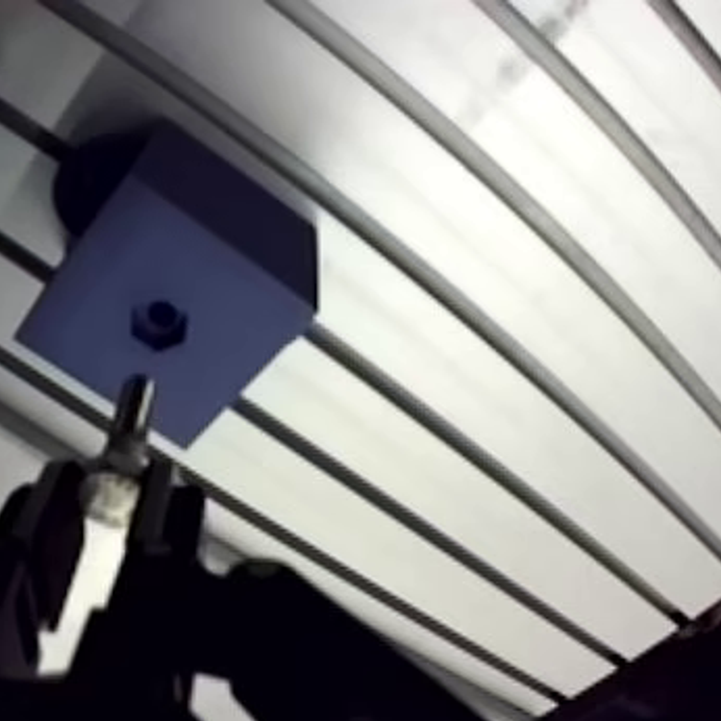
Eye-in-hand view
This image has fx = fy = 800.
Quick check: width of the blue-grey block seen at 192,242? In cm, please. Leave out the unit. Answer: 7.3
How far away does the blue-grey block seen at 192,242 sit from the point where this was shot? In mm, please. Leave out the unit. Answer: 243
